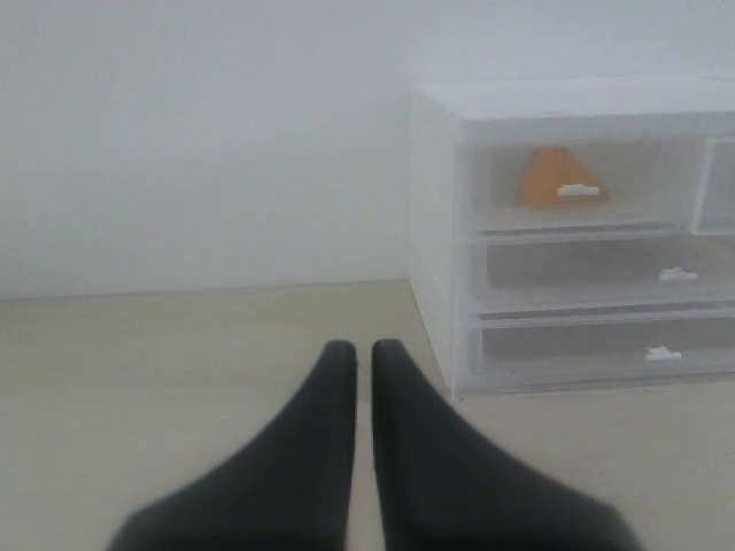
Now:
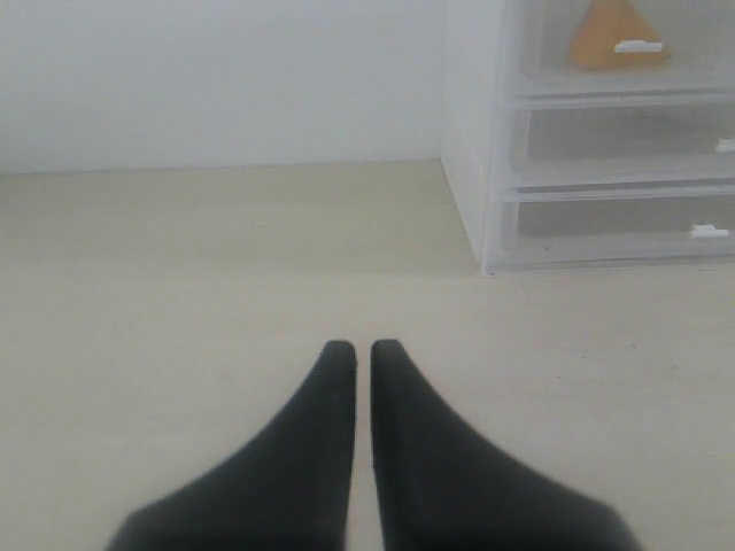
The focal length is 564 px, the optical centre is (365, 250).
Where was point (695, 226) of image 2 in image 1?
[649, 349]
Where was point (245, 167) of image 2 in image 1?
[218, 288]
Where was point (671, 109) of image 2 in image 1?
[614, 243]
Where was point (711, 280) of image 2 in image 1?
[670, 403]
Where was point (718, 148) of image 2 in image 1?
[661, 278]
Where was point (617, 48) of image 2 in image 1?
[559, 192]
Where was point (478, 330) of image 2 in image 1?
hidden
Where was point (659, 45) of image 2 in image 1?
[597, 189]
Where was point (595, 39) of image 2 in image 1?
[540, 183]
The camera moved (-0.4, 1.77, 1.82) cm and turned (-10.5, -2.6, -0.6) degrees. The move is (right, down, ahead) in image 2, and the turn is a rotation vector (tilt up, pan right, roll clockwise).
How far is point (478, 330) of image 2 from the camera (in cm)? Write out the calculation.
Match in image 1: hidden, so can't triangulate
Depth by eye ≈ 41.5 cm
